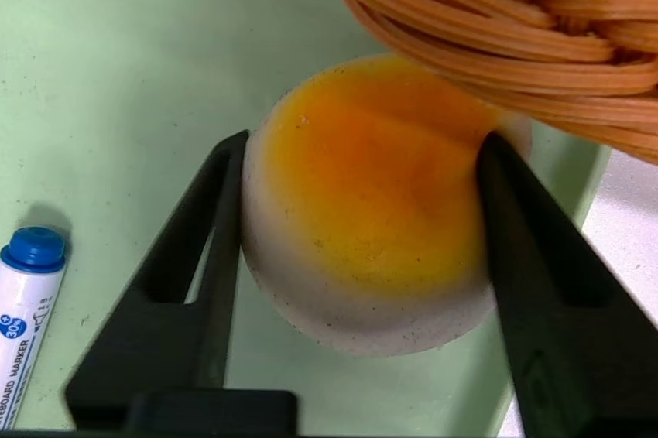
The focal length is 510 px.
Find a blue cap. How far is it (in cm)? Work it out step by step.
Location: (32, 253)
Opposite edges: (32, 227), (32, 272)
Span in the image = 272 - 227 = 45 px
Real span ≈ 1.2 cm
Distance = focal length × real span / span in the image = 510 × 1.2 / 45 = 13.6 cm
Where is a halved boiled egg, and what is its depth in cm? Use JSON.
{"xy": [361, 204], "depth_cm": 10.8}
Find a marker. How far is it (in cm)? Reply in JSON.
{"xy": [25, 284], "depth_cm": 12.8}
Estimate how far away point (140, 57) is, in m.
0.145
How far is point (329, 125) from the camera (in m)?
0.112
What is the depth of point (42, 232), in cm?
13.6
